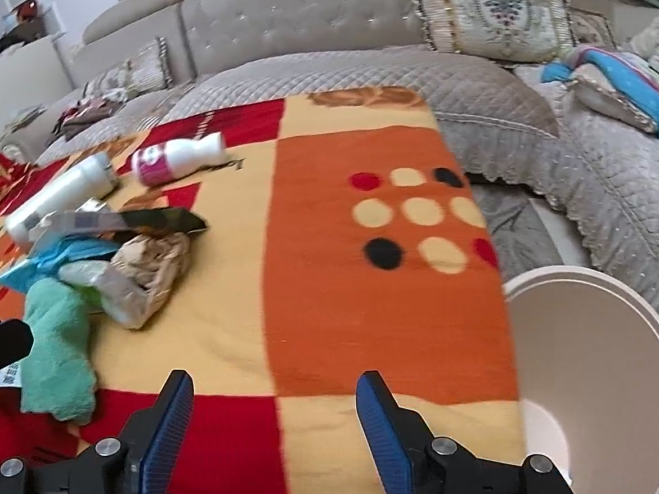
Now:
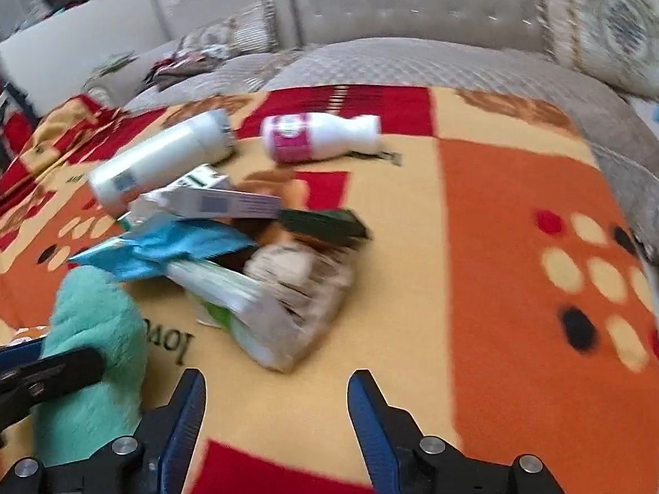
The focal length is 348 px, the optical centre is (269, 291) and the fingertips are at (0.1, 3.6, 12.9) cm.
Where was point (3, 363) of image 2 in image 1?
out of view
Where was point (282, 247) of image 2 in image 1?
[133, 241]
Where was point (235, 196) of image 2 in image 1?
[103, 214]
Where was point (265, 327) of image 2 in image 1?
[117, 294]
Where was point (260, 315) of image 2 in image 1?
[111, 285]
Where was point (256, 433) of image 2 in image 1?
[124, 377]
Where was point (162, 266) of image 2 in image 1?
[55, 273]
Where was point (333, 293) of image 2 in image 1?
[166, 265]
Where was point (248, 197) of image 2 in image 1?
[114, 214]
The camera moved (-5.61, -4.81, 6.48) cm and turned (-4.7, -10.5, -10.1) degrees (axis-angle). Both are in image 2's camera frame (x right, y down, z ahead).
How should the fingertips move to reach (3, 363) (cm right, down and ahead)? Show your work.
Match in image 1: out of view, so can't triangulate
Depth ≈ 15.0 cm
Right of the camera ≈ -14.9 cm
Down from the camera ≈ 4.1 cm
From the fingertips = (right, down, depth) - fingertips = (-14.9, 4.1, 15.0) - (0.1, 3.6, 12.9) = (-15.0, 0.5, 2.1) cm
Would closing now pinch that exact spot? no
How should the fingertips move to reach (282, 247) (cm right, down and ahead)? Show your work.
Match in image 1: (133, 241)
Lens distortion: too large to triangulate
Depth ≈ 19.2 cm
Right of the camera = (x - centre x) · depth / focal length = (282 - 269) · 19.2 / 348 = 0.7 cm
Down from the camera = (y - centre y) · depth / focal length = (247 - 291) · 19.2 / 348 = -2.4 cm
From the fingertips = (right, down, depth) - fingertips = (0.7, -2.4, 19.2) - (0.1, 3.6, 12.9) = (0.6, -6.0, 6.3) cm
Would closing now pinch that exact spot? no
